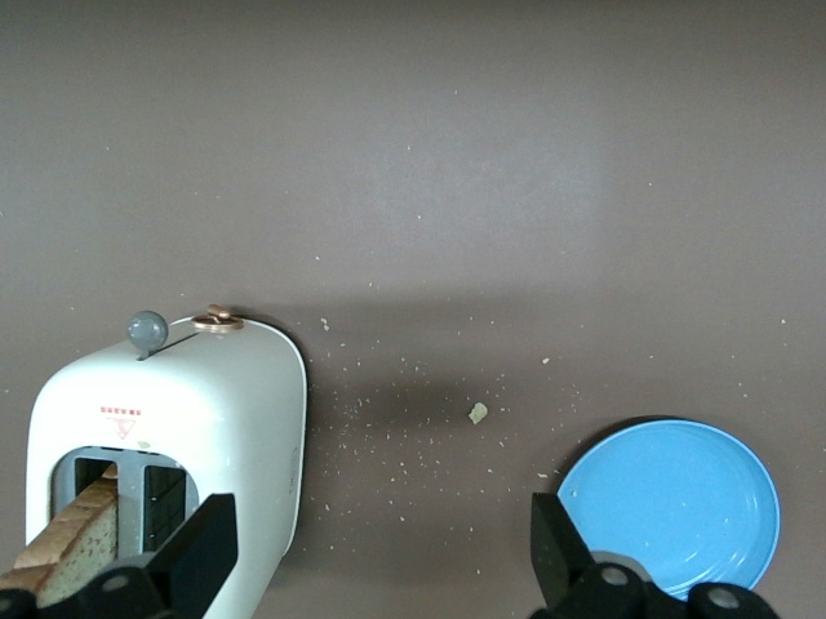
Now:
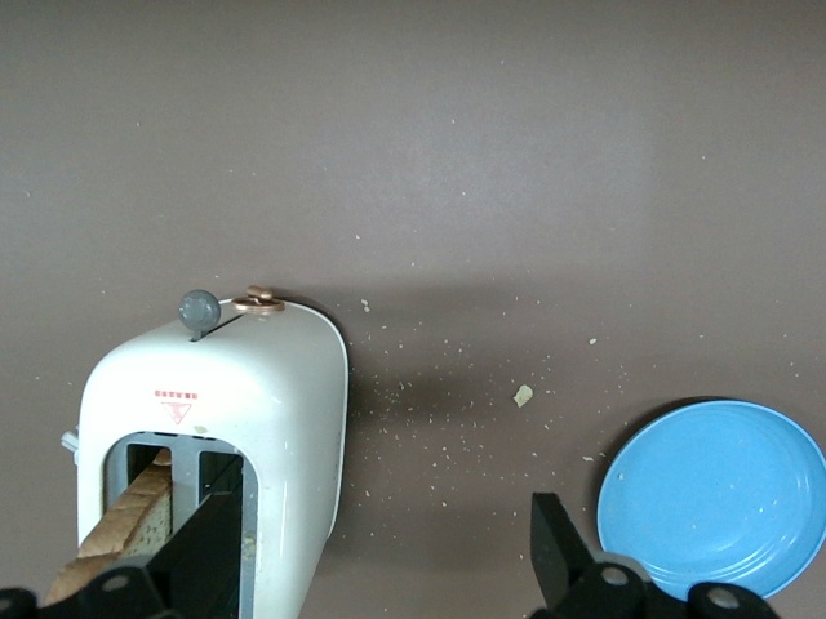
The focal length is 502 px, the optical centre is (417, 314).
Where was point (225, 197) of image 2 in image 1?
[190, 219]
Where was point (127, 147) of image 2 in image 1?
[96, 170]
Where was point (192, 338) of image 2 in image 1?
[140, 357]
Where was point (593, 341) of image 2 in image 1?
[545, 360]
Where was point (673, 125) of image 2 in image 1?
[620, 154]
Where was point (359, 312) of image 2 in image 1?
[319, 330]
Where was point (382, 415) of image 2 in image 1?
[341, 431]
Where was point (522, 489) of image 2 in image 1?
[479, 505]
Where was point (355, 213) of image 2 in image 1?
[315, 235]
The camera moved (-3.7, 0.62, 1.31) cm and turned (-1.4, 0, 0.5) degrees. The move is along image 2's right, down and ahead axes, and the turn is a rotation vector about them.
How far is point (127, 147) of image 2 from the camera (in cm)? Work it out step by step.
Match in image 1: (96, 170)
Lens distortion: small
With the camera's turn undone = (96, 170) rotated by (1.4, 0, -0.5) degrees = (92, 159)
Shift in x = 92 − 127 = -35 px
Pixels from centre = 92 − 417 = -325 px
Depth = (focal length × move right − pixels from centre × move ahead) / shift = (502 × (-3.7) − (-325) × 1.31) / (-35) = (-1857.4 − (-425.75)) / (-35) = -1431.65 / (-35) = 40.9 cm
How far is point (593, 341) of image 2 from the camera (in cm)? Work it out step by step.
Match in image 1: (545, 360)
Lens distortion: small
With the camera's turn undone = (545, 360) rotated by (1.4, 0, -0.5) degrees = (545, 347)
Shift in x = 545 − 593 = -48 px
Pixels from centre = 545 − 417 = 128 px
Depth = (focal length × move right − pixels from centre × move ahead) / shift = (502 × (-3.7) − 128 × 1.31) / (-48) = (-1857.4 − 167.68) / (-48) = -2025.08 / (-48) = 42.2 cm
